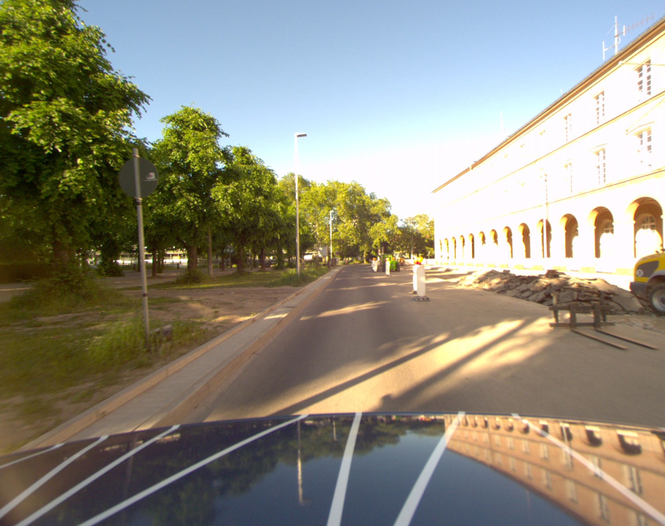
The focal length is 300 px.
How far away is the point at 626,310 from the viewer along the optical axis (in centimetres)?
739

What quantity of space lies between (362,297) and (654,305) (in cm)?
885

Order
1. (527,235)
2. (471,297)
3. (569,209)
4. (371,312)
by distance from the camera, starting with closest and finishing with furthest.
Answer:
(371,312) → (471,297) → (569,209) → (527,235)

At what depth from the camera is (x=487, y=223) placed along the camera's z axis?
118 ft

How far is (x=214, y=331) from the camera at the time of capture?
22.0ft

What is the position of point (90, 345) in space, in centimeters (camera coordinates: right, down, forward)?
(-427, 146, 586)

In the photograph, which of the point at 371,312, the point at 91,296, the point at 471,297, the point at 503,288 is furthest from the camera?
the point at 503,288

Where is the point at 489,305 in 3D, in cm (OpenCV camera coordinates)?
(520, 140, 960)

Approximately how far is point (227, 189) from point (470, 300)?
1321 cm

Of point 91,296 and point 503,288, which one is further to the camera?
point 503,288

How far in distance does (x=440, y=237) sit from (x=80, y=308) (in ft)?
166

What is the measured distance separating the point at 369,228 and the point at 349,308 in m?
60.2

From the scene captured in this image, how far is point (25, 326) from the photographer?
786cm

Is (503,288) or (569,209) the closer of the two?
(503,288)

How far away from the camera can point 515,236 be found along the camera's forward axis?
29.7m

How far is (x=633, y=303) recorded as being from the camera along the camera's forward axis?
24.7 feet

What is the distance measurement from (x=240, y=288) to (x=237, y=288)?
28cm

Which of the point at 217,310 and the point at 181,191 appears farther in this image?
the point at 181,191

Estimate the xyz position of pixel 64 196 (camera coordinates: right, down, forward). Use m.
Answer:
(-7.37, -1.84, 9.15)

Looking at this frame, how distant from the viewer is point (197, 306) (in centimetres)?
1017

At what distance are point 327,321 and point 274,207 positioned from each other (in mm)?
23468

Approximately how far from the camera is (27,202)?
394 inches

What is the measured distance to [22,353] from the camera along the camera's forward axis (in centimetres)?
548
